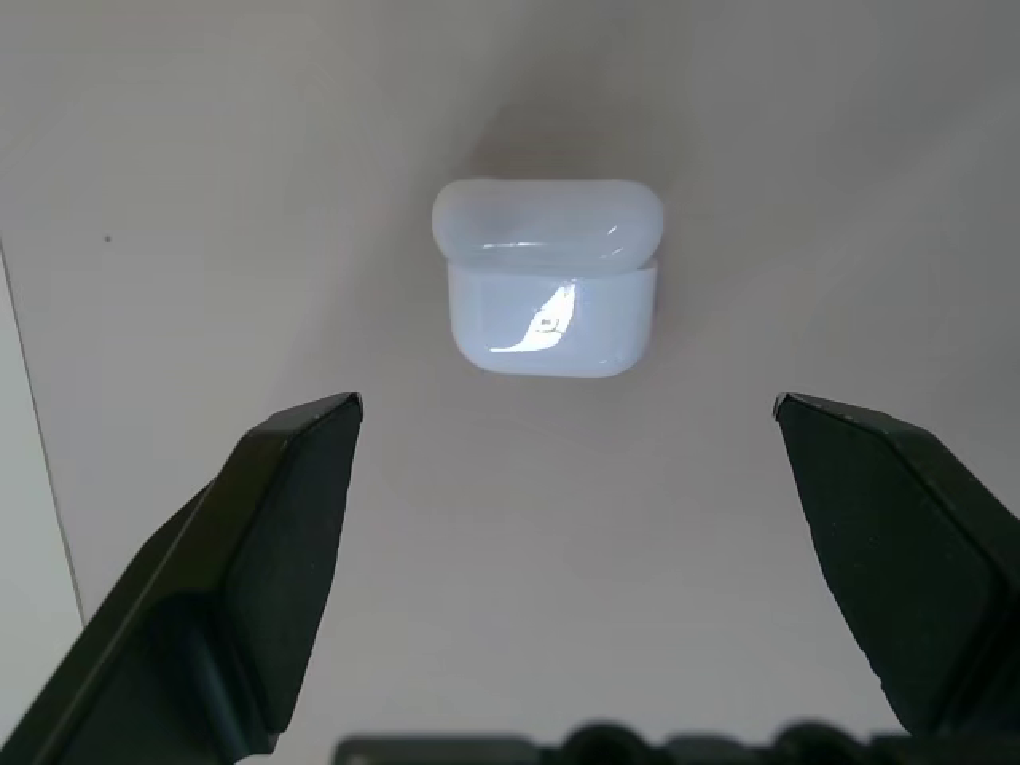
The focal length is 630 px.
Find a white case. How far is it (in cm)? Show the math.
Pixel: (545, 297)
Endpoints: (449, 277), (656, 279)
Size in the image = sqrt((656 - 449)**2 + (279 - 277)**2) = 207 px
Real size ~ 4.5 cm
Depth = focal length * real size / size in the image = 630 * 4.5 / 207 = 13.7 cm
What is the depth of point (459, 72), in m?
0.139
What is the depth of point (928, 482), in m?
0.069
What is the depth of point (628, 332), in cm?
13.6
